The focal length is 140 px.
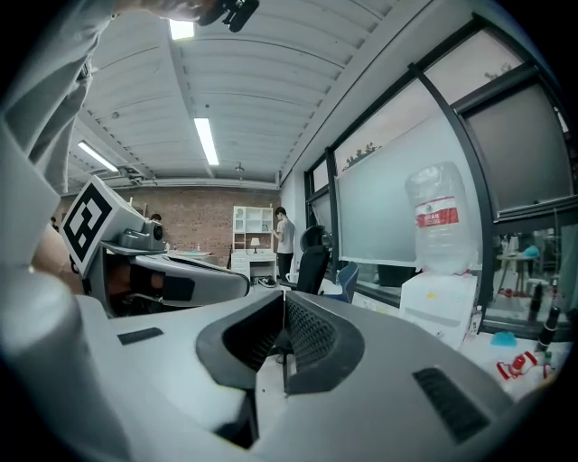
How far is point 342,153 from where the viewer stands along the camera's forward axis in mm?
1897

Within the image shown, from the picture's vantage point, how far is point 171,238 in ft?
9.665

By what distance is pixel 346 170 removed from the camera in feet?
5.943

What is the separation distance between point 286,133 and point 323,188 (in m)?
1.192

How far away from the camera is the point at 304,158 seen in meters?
2.541

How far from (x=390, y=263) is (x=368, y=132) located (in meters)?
1.596

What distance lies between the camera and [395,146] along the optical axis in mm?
1043

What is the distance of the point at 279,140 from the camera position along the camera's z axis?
7.682 ft

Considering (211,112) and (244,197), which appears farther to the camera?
(244,197)

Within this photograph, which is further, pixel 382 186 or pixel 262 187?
pixel 262 187

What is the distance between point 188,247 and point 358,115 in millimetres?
4357

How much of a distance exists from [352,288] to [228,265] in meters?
2.998

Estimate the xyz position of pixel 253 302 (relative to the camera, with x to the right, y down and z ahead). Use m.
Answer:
(-0.021, 0.049, 0.080)

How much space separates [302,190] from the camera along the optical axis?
298.3 centimetres

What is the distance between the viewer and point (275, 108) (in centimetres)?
162.2

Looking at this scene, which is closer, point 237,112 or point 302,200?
point 237,112

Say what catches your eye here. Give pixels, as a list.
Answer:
- dispenser [440,303]

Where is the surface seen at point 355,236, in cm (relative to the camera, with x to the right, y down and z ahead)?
(91.5, 13.0, 168.0)
